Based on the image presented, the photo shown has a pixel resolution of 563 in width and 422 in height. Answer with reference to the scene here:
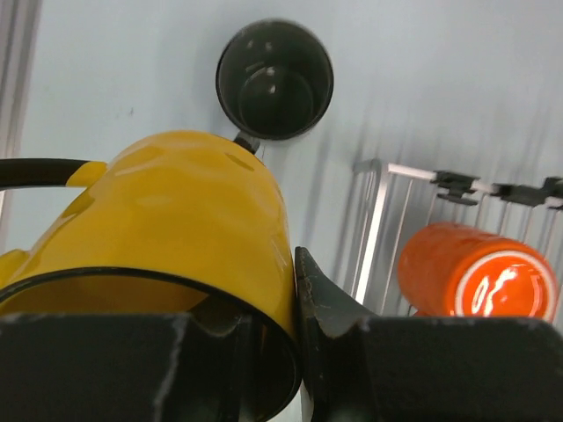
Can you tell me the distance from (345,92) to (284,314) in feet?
0.976

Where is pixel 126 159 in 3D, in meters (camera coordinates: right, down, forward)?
(-0.055, -0.019, 0.120)

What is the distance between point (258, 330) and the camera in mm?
93

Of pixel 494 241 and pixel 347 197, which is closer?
pixel 494 241

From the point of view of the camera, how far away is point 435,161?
35.0 cm

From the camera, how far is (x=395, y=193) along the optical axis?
352 millimetres

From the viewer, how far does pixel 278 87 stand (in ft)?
1.112

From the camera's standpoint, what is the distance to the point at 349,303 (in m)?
0.086

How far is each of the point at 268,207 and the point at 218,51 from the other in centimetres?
27.2

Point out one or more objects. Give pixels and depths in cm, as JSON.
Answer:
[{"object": "dark mug", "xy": [275, 81], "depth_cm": 33.7}]

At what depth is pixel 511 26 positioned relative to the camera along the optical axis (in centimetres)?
34.1

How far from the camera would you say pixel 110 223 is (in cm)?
8.5

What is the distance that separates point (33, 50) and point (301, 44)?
10.63 inches

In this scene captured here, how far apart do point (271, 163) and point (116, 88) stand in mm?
171

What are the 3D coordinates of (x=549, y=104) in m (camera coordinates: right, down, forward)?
(0.271, -0.112, 0.348)

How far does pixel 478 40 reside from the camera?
0.341 m

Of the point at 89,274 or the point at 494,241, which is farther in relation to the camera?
the point at 494,241

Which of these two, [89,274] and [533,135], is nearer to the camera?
[89,274]
